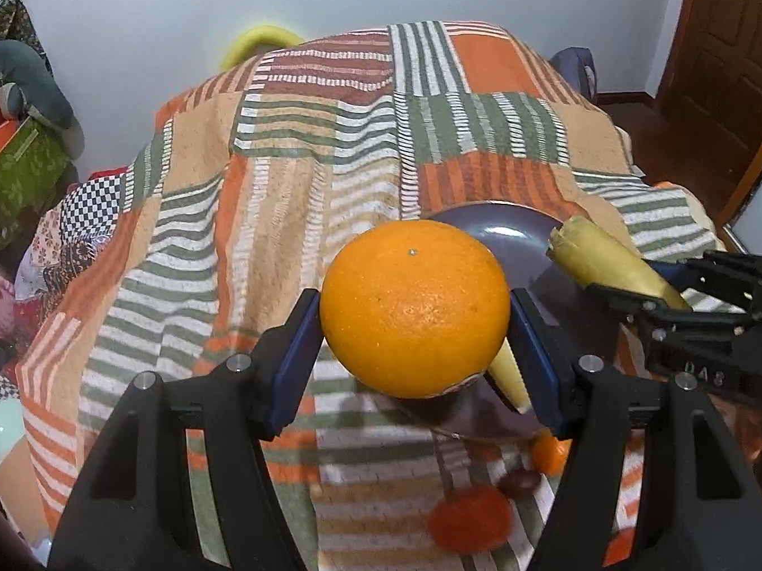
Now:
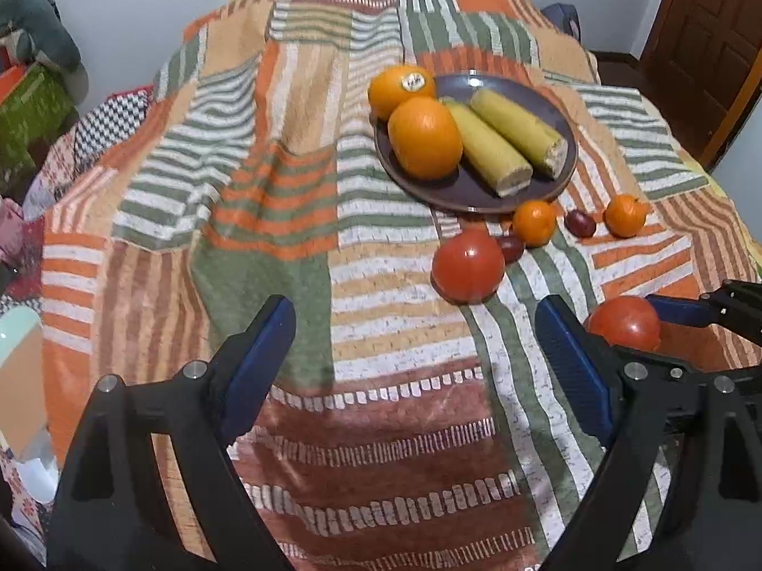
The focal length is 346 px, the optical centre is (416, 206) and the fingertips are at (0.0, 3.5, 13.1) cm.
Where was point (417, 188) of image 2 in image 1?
[415, 411]
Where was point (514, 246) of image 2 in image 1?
[531, 485]
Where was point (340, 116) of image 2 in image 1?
[318, 278]
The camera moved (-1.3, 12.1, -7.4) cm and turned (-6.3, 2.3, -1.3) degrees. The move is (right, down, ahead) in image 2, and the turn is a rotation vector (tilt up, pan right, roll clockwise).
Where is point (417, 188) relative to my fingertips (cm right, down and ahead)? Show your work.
Match in image 1: (415, 411)
Lens distortion: too large to triangulate
Estimated depth ≈ 27.6 cm
Right of the camera = (x - centre x) × depth / focal length = (417 - 416) × 27.6 / 346 = 0.1 cm
Down from the camera = (y - centre y) × depth / focal length = (188 - 206) × 27.6 / 346 = -1.4 cm
From the fingertips = (right, down, depth) - fingertips = (0.1, -1.4, 27.6) - (0.0, 3.5, 13.1) = (0.1, -4.9, 14.5) cm
Between the fingers? no
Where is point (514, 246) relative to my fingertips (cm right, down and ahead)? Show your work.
Match in image 1: (531, 485)
Lens distortion: too large to triangulate
Estimated depth ≈ 24.0 cm
Right of the camera ≈ 7.0 cm
Down from the camera ≈ 2.9 cm
From the fingertips = (right, down, depth) - fingertips = (7.0, 2.9, 24.0) - (0.0, 3.5, 13.1) = (7.0, -0.6, 10.9) cm
Between the fingers? no
